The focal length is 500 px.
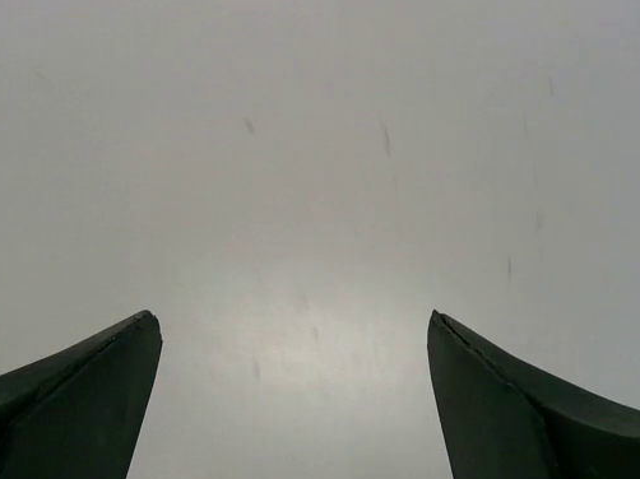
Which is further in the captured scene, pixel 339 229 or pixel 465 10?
pixel 465 10

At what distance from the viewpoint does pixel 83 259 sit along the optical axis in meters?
0.384

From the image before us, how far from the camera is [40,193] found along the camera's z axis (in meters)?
0.412

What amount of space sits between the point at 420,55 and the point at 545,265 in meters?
0.205

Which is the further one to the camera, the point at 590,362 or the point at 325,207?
the point at 325,207

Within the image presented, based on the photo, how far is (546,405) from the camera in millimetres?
81

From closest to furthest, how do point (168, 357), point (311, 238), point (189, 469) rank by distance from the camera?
point (189, 469)
point (168, 357)
point (311, 238)

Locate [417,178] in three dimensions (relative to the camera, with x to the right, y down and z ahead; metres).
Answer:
(0.074, -0.046, 0.384)

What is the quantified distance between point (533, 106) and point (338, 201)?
0.173 m

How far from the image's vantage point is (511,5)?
17.47 inches

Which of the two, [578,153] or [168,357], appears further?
[578,153]

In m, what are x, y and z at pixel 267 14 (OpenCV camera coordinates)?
(-0.048, -0.204, 0.465)

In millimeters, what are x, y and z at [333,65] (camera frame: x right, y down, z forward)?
(11, -148, 435)

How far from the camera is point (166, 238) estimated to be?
38.4cm

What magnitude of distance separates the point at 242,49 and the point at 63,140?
17.6cm

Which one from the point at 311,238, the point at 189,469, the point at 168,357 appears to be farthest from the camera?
the point at 311,238

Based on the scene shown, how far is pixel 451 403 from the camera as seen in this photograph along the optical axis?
12.4cm

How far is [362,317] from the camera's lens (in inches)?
13.59

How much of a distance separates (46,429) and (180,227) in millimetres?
311

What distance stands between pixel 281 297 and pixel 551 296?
187 millimetres

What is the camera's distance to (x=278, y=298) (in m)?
0.356

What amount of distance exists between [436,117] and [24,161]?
13.70 inches

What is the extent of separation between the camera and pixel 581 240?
1.159ft
